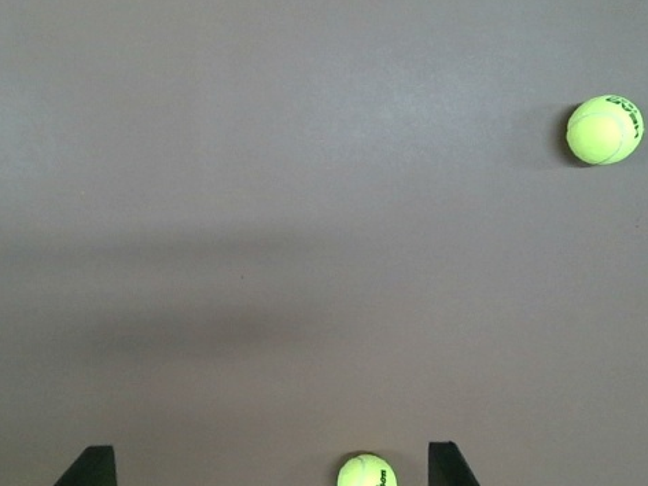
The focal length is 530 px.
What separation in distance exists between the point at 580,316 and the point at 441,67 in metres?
0.308

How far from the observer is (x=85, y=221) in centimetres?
57.8

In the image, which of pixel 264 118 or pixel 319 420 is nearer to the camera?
pixel 264 118

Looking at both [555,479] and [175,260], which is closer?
[175,260]

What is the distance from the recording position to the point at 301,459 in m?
0.625

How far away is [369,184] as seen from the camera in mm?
567

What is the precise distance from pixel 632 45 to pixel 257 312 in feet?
1.551

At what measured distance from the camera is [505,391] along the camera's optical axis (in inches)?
23.82

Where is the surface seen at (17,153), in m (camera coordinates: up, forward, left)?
(0.098, 0.566, 0.333)

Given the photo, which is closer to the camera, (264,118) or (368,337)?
(264,118)

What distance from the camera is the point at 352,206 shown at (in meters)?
0.571

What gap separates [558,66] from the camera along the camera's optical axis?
54.3cm

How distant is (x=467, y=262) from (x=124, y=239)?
0.377 meters

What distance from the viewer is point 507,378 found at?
0.602 meters

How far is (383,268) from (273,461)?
0.269 m

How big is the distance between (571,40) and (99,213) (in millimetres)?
523

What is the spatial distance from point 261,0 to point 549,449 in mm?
589

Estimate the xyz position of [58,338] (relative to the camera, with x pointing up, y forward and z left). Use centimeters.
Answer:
(-11.1, 60.3, 30.9)

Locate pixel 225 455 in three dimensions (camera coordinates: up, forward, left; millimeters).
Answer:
(-255, 626, 118)

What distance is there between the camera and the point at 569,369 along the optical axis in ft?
1.965

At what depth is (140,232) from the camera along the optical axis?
22.83 inches
